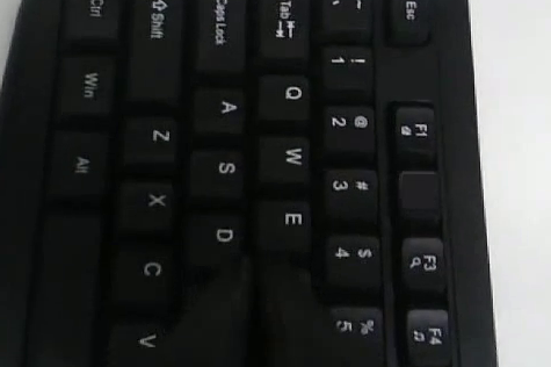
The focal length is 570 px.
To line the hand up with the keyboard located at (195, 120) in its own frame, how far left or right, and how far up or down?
It's 1.6 cm left and 2.8 cm up.
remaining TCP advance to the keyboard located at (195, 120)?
5.8 cm more.
